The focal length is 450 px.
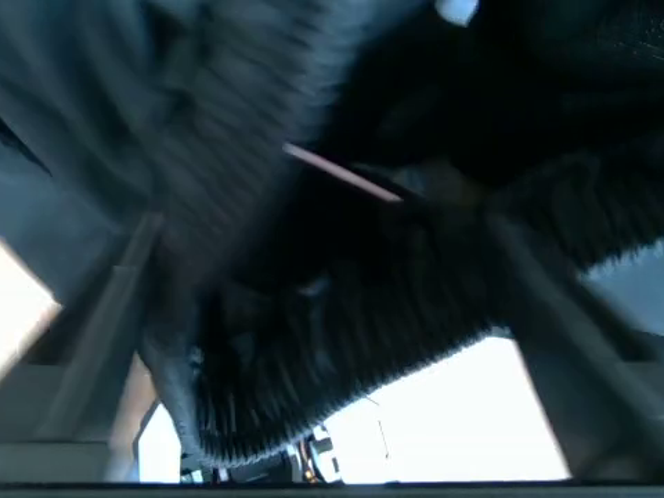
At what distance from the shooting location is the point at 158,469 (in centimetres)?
86.6

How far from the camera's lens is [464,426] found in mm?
1371

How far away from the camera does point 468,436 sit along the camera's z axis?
1.367 meters

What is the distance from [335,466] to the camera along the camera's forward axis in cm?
104.4

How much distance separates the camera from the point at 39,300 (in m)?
1.066
